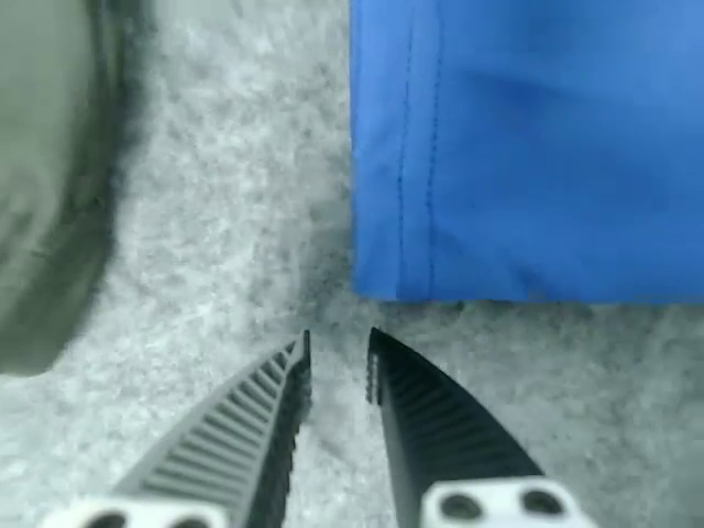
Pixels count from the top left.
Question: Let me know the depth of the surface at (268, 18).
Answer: 11.4 centimeters

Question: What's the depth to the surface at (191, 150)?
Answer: 12.2 centimeters

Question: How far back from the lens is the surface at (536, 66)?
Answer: 11.2 centimeters

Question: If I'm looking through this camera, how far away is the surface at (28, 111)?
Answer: 9.8 centimeters

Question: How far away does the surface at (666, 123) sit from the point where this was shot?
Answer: 11.4 centimeters

